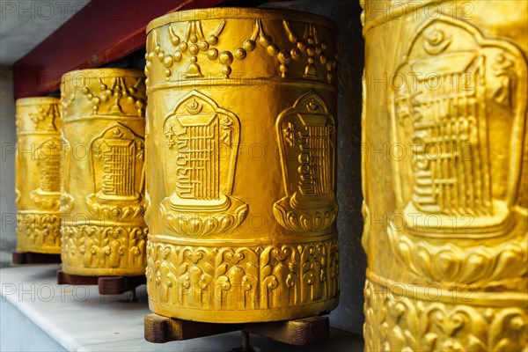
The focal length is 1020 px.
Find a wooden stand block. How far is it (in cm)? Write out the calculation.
Pixel: (262, 329)
Opposite edges: (144, 327), (329, 331)
Size in the image = √((329 − 144)² + (331 − 327)²) = 185 px
Physical size ≈ 28.0 cm
Depth = focal length × physical size / size in the image = 1020 × 28.0 / 185 = 154.4 cm
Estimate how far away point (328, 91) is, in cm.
157.8
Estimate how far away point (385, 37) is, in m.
1.169
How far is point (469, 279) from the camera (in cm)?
110.2
